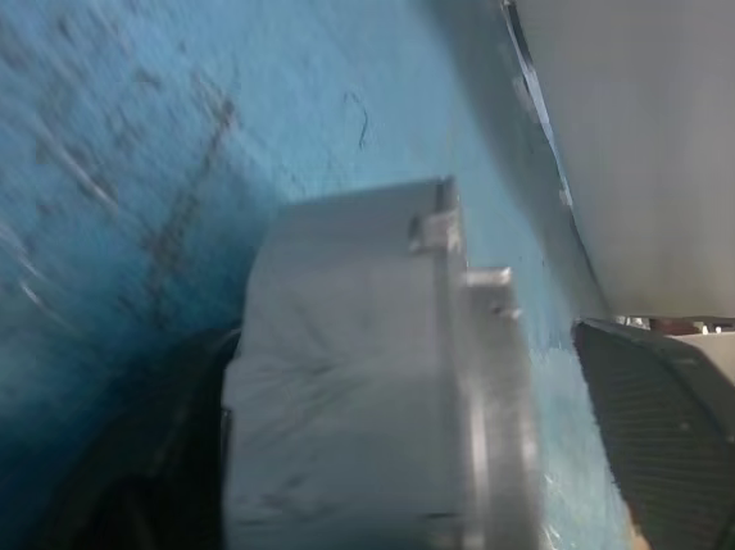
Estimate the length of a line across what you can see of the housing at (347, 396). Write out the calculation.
Physical span: about 4.3 cm
Endpoints: (223, 396), (532, 396)
Span in pixels = 532 - 223 = 309 px
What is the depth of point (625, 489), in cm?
8.8
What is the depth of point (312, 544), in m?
0.06
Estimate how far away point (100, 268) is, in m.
0.08
